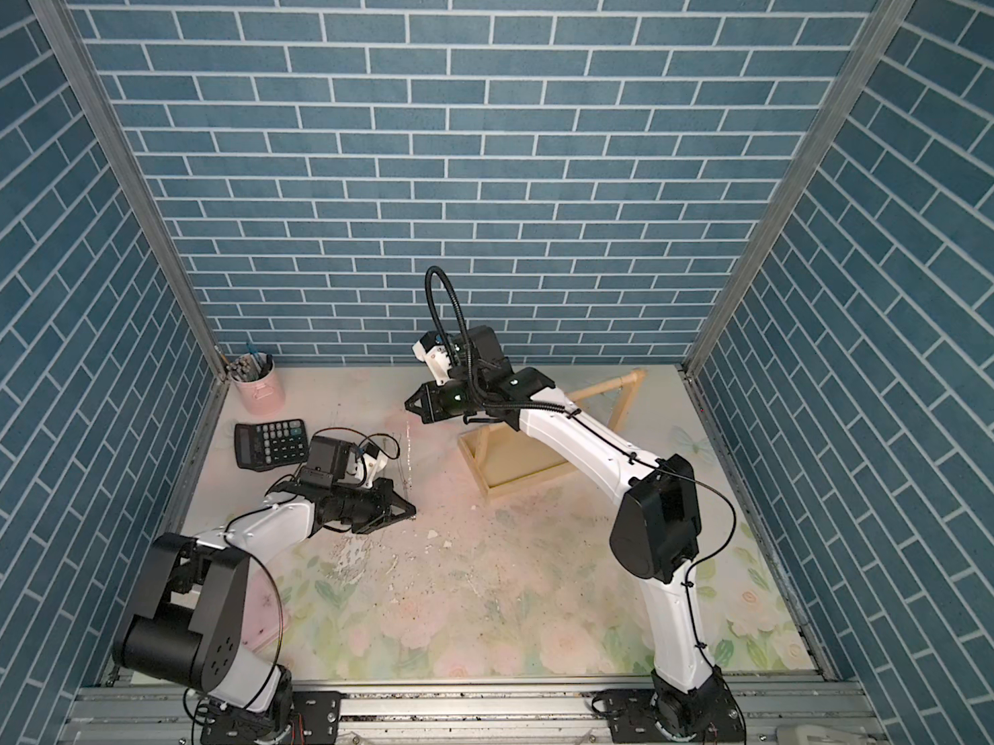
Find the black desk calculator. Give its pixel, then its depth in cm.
(260, 445), 105.1 cm
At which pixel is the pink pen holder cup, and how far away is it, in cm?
(264, 396), 107.1 cm
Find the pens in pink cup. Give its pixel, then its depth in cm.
(255, 365), 108.8 cm
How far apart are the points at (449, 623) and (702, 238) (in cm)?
89.9
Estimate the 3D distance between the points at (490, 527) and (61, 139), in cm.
94.7
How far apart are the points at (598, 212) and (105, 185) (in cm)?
89.2
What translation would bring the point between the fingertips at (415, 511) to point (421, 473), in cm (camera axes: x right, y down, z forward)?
0.6, -4.7, 16.6
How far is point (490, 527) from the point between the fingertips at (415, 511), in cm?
17.5
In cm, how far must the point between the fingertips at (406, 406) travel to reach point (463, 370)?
18.2
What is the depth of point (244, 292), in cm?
109.7
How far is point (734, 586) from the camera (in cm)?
89.8
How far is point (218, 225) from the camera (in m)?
0.976
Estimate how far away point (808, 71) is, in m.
0.784
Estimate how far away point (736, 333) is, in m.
1.095
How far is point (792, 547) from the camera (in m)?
0.937
